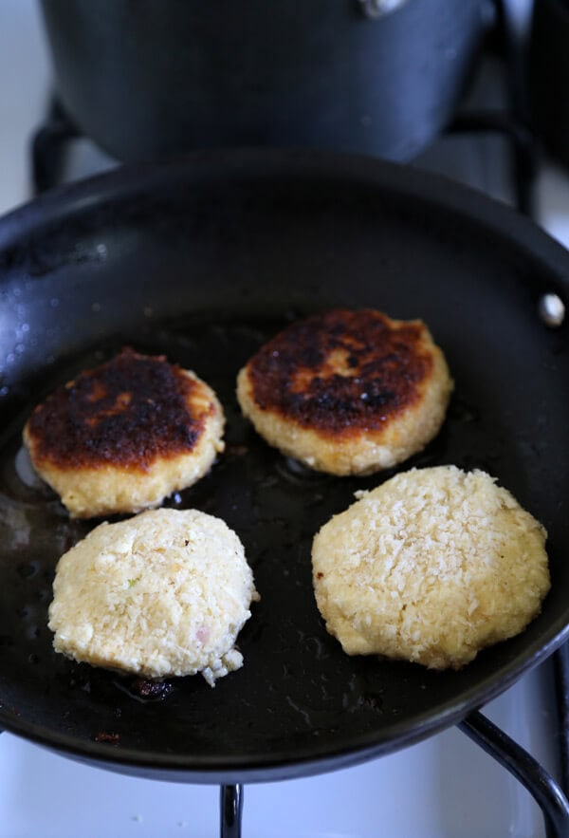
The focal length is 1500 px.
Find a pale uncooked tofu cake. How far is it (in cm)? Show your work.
Pixel: (430, 568)
Edge pixels: (314, 587), (543, 548)
Size in pixels = √((543 - 314)² + (587 - 548)²) = 232 px
Physical size ≈ 8.1 cm
Depth = focal length · physical size / size in pixels = 1500 · 8.1 / 232 = 52.4 cm
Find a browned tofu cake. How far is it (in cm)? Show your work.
Pixel: (347, 390)
Edge pixels: (237, 396), (451, 386)
Size in pixels = √((451 - 237)² + (396 - 386)²) = 214 px
Physical size ≈ 8.4 cm
Depth = focal length · physical size / size in pixels = 1500 · 8.4 / 214 = 58.9 cm
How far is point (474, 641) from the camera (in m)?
0.505
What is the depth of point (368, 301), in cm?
63.6
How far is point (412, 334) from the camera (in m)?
0.601
